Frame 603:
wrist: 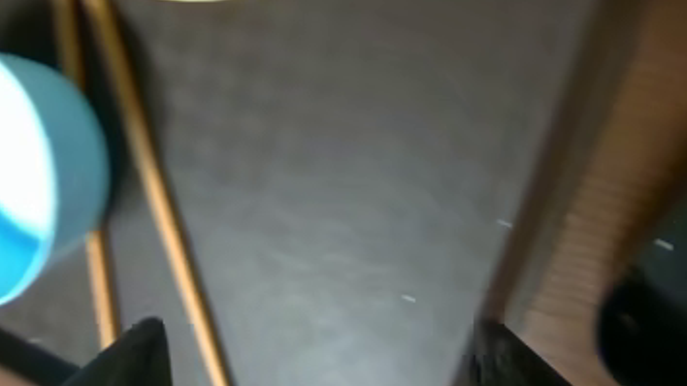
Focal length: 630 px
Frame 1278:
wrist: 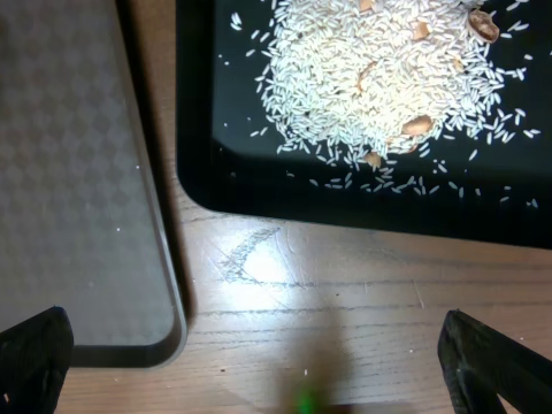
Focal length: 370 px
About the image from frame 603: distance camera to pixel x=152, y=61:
288 millimeters
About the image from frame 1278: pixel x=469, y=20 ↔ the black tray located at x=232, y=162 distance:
155 millimeters
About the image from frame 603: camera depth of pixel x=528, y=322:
267 millimeters
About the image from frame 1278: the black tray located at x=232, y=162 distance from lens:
245 millimeters
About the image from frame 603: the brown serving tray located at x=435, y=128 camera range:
261 millimeters
